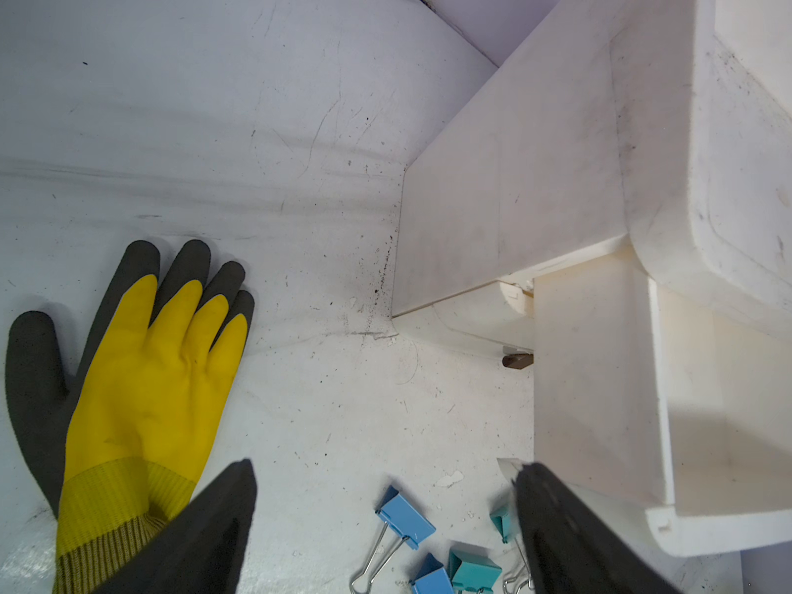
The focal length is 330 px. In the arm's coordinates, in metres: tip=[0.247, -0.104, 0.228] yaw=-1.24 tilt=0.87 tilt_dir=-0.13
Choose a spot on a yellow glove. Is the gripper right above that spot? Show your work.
Yellow glove: pixel (144, 385)
Going straight down, the gripper lands at: (273, 427)
Offset right in the picture ≈ -0.090 m
Offset up in the picture ≈ 0.029 m
Picture right, in the arm's axes = (cos(yaw), sin(yaw)) = (cos(-1.24), sin(-1.24)) = (0.325, -0.946)
Picture up, in the arm's axes = (-sin(yaw), cos(yaw)) = (0.946, 0.325)
Move = offset right × picture right + offset up × picture up = -0.090 × (0.325, -0.946) + 0.029 × (0.946, 0.325) = (-0.002, 0.095) m
Target = tip + move = (0.247, -0.104) + (-0.002, 0.095) = (0.245, -0.009) m
Length of the move = √((-0.002)² + 0.095²) = 0.095 m
Lined up (within 0.02 m)? 0.095 ≥ 0.02, so no
